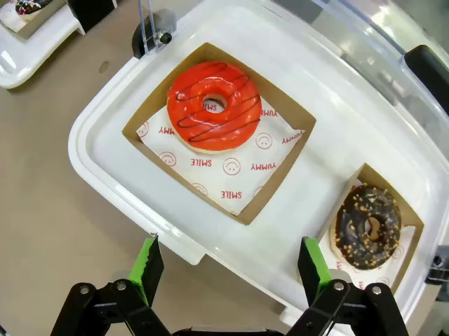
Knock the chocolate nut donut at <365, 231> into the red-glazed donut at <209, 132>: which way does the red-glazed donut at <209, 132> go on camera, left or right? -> left
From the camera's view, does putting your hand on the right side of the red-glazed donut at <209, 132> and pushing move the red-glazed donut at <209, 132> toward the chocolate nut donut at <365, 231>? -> no
